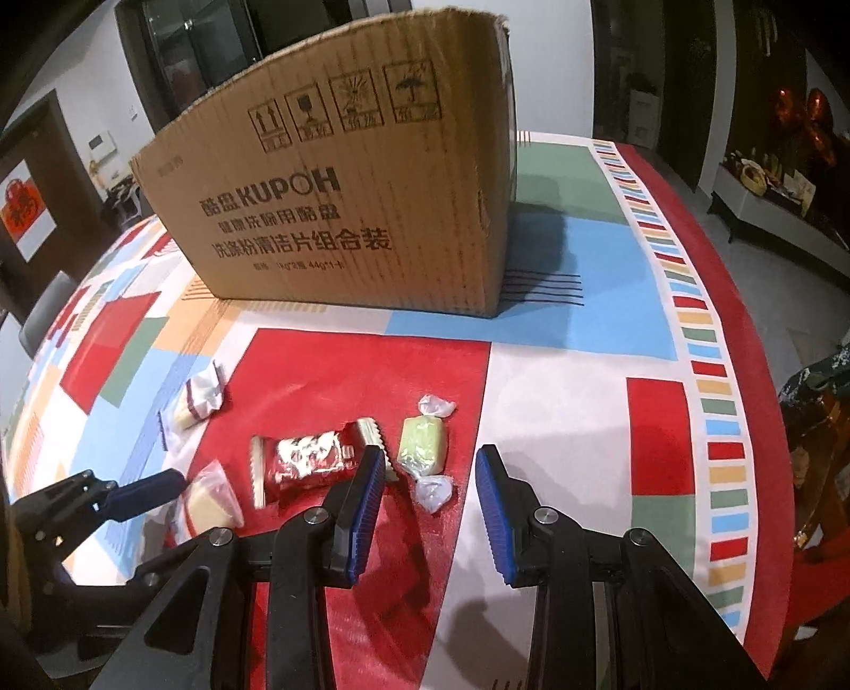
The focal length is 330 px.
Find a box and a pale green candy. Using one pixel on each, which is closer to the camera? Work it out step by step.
Box: pixel (349, 171), depth ≈ 11.4 cm
Pale green candy: pixel (423, 434), depth ≈ 13.5 cm
Depths: 11.4 < 13.5
Closer to the camera: box
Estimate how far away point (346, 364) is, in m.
0.176
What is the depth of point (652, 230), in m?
0.208
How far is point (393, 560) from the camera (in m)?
0.115
